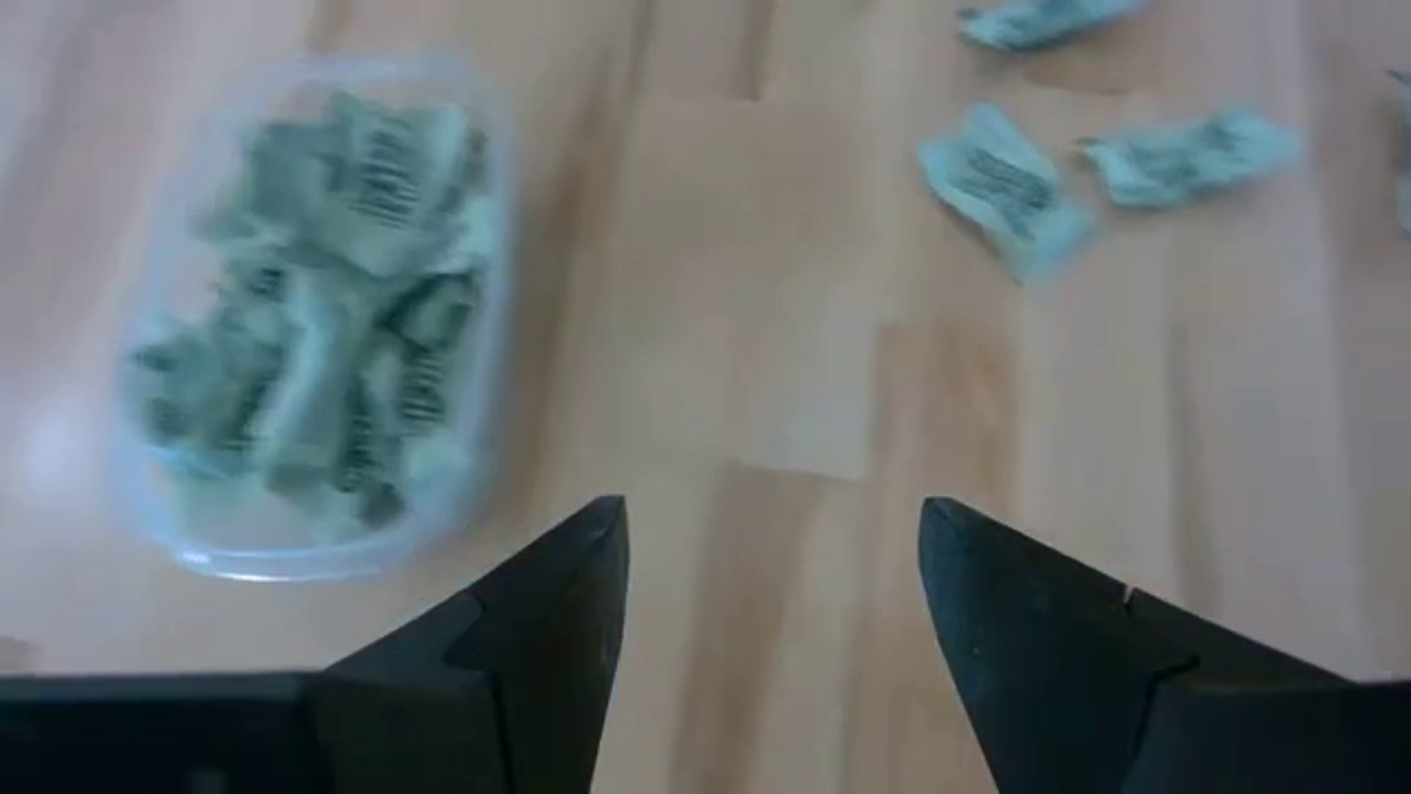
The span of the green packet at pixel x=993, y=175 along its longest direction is 5.3cm.
